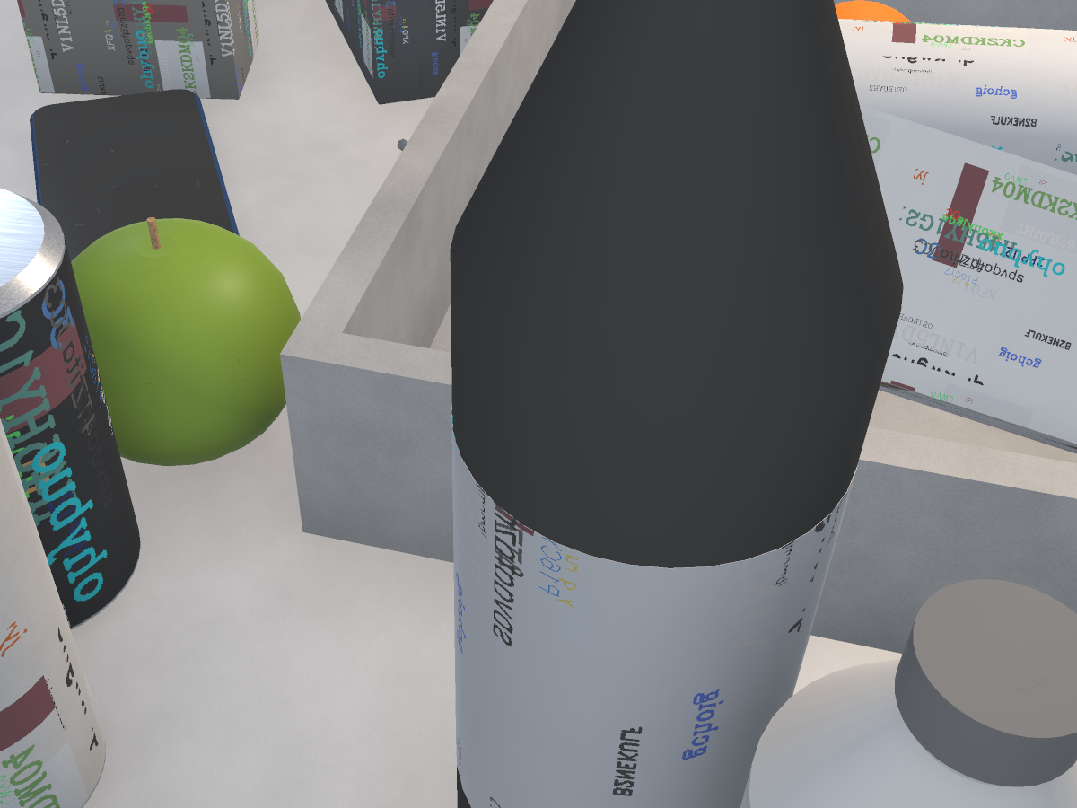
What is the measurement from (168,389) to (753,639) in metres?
0.221

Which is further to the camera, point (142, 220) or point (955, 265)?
point (142, 220)

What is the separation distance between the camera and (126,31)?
599mm

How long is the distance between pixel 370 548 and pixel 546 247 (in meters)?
0.239

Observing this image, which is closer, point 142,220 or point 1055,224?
point 1055,224

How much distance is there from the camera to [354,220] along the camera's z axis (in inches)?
21.65

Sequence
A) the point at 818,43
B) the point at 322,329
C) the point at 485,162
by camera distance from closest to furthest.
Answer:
the point at 818,43 → the point at 322,329 → the point at 485,162

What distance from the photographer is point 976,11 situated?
0.644 m

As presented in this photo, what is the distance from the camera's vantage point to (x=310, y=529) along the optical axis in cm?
41.5

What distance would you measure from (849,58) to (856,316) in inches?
11.76

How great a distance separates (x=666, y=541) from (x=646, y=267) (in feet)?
0.162

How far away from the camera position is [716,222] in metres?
0.181

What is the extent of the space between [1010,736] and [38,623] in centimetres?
21.3

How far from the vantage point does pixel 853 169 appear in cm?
19.0

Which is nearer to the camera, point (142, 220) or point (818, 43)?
point (818, 43)

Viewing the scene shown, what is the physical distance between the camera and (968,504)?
13.56 inches

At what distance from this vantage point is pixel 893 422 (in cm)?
46.2

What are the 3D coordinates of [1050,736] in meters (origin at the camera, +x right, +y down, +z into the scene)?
(0.074, 0.048, 0.187)

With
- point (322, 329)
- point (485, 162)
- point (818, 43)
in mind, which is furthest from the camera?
point (485, 162)

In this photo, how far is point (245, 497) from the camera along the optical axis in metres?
0.427

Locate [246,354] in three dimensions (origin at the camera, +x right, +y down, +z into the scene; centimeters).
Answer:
(-9.0, -1.5, 39.8)

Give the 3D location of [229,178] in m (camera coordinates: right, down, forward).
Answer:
(-0.137, -0.100, 0.571)

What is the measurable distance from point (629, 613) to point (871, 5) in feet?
1.386
